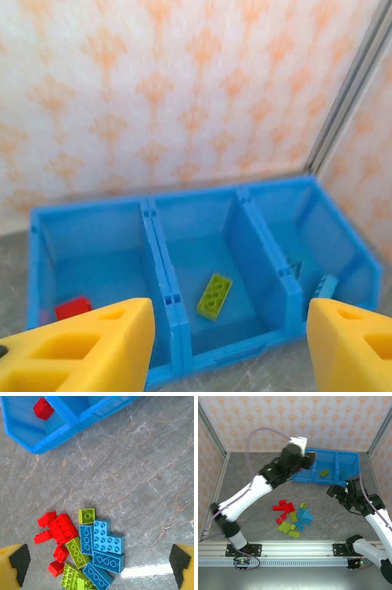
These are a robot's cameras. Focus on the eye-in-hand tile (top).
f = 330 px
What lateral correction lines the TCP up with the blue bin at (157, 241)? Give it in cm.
Around 9.9cm to the left.
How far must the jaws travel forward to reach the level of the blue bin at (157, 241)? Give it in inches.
Still 11.7in.
